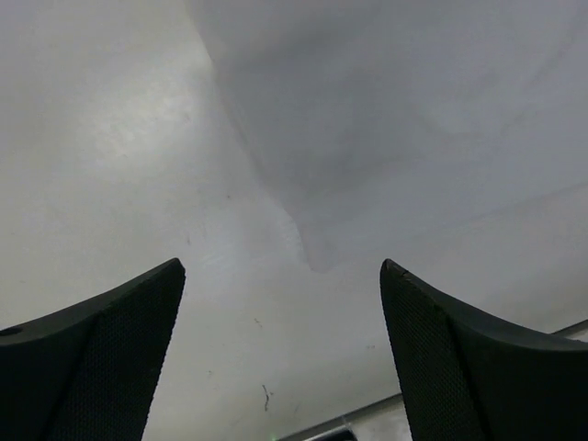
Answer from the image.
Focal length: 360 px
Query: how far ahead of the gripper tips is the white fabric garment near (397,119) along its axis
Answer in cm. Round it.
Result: Approx. 14 cm.
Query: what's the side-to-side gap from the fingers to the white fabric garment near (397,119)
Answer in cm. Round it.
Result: Maybe 8 cm to the right.
